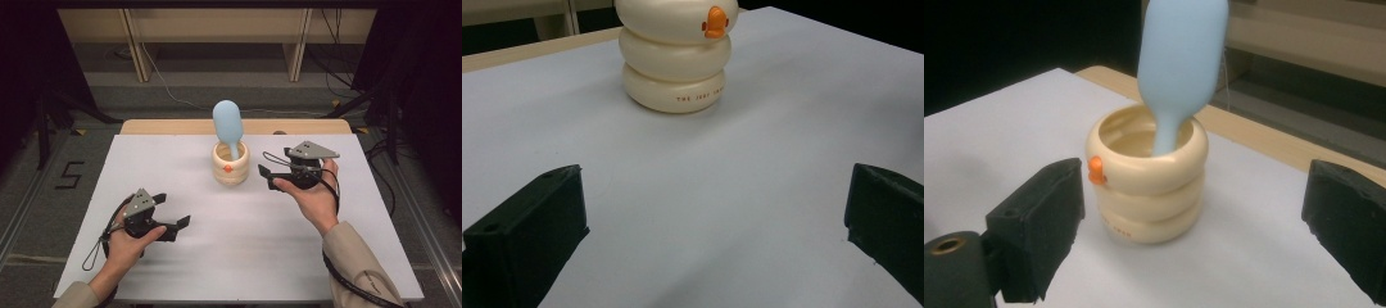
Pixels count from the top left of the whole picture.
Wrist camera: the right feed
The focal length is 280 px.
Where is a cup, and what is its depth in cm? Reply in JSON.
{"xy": [1149, 186], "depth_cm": 20.7}
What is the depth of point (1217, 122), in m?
0.463
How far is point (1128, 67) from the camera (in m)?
1.543
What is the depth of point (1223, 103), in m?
1.818
